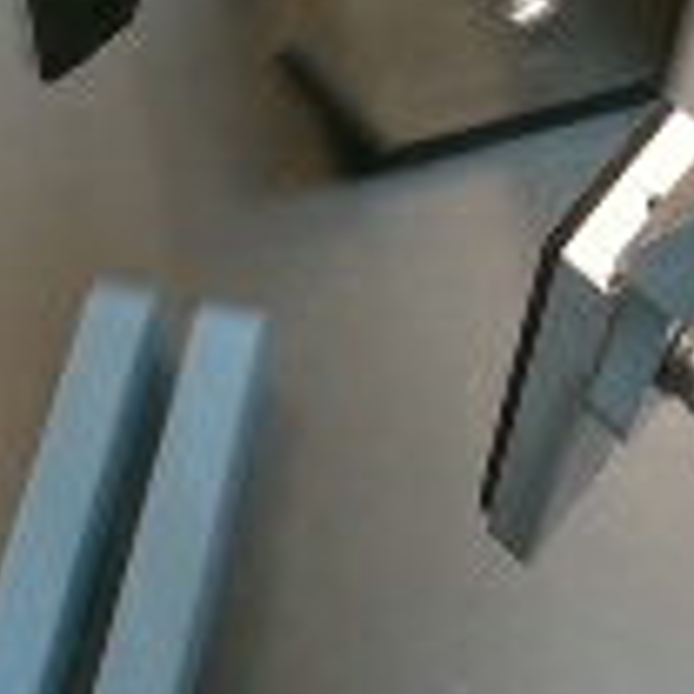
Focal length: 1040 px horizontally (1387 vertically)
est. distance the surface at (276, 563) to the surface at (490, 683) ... 2 inches
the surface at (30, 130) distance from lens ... 11 inches
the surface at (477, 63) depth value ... 11 inches
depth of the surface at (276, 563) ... 8 inches
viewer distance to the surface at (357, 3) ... 11 inches
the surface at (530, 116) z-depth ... 11 inches
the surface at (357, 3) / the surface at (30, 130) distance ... 4 inches
